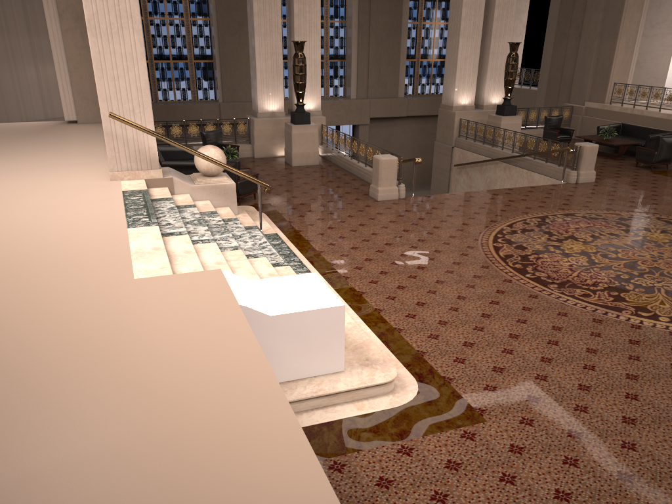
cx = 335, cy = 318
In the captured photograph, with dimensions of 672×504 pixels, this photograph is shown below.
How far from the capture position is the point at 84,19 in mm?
12887

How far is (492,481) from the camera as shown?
4216mm

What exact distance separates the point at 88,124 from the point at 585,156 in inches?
449

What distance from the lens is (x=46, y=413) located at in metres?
3.29

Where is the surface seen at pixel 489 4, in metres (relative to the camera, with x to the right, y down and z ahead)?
(4.31, -8.80, 16.20)

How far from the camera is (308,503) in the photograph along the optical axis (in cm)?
267

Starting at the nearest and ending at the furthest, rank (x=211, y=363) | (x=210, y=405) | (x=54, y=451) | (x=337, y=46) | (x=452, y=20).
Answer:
(x=54, y=451) < (x=210, y=405) < (x=211, y=363) < (x=452, y=20) < (x=337, y=46)

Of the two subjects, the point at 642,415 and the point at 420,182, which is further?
the point at 420,182

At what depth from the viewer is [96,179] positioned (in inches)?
337

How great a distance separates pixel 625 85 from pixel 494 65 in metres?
4.39

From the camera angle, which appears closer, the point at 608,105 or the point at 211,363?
the point at 211,363

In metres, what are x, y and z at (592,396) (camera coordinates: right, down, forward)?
(2.32, 0.71, 5.22)

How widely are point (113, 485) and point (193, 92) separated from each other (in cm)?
2075

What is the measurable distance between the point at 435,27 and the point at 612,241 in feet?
56.7

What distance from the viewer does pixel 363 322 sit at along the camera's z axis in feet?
21.4

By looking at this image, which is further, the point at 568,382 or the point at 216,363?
the point at 568,382

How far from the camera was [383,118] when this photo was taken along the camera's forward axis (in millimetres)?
23556

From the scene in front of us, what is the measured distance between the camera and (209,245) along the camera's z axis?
6.72 meters

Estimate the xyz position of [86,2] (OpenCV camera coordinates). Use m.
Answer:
(-3.22, -4.08, 7.48)

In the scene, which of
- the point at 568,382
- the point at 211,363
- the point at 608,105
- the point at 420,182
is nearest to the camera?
the point at 211,363

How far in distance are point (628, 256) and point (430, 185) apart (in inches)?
690

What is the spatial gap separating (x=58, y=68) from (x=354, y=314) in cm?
1074

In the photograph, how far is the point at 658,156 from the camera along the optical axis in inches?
547
